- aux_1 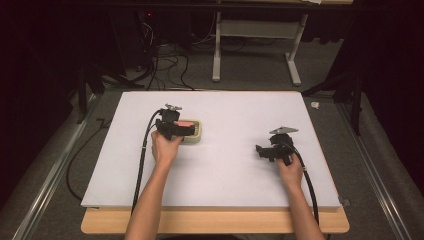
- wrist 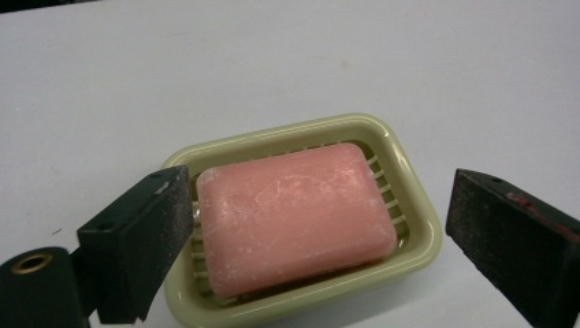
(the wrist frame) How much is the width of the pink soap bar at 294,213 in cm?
5
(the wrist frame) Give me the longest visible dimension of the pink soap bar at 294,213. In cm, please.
7
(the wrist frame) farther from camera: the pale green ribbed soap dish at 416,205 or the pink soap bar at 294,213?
pale green ribbed soap dish
